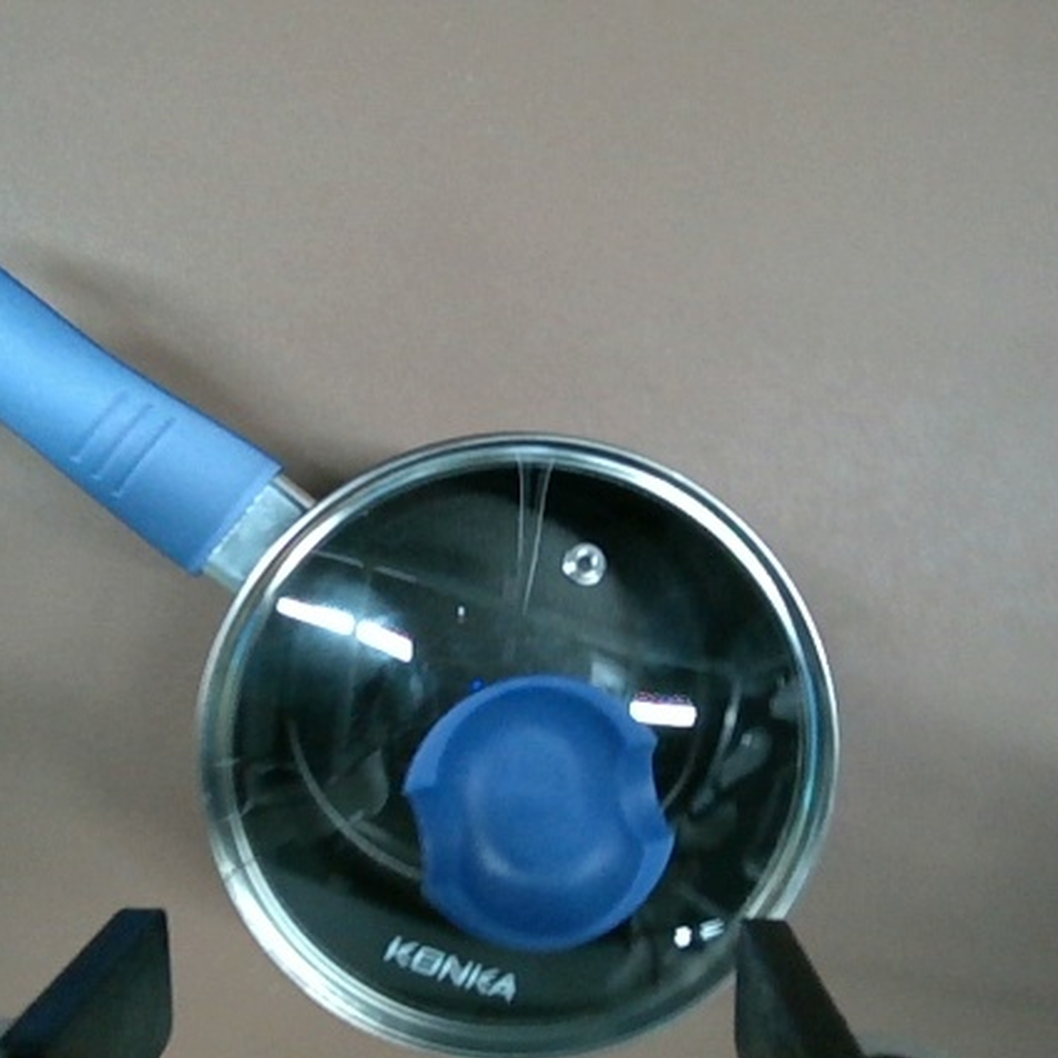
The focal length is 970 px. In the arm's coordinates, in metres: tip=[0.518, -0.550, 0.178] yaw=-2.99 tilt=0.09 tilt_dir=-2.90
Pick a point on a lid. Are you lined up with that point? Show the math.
Lid: at (516, 710)
Where the gripper would land: (450, 894)
Offset right in the image ≈ 0.015 m
Offset up in the image ≈ 0.036 m
Image right, in the arm's axes = (cos(yaw), sin(yaw)) = (cos(-2.99), sin(-2.99)) = (-0.989, -0.151)
Image up, in the arm's axes = (-sin(yaw), cos(yaw)) = (0.151, -0.989)
Move = offset right × image right + offset up × image up = 0.015 × (-0.989, -0.151) + 0.036 × (0.151, -0.989) = (-0.009, -0.038) m
Goal = tip + move = (0.518, -0.550) + (-0.009, -0.038) = (0.509, -0.588) m
Distance to move = √((-0.009)² + (-0.038)²) = 0.039 m
Lined up (within 0.02 m)? 0.039 ≥ 0.02, so no
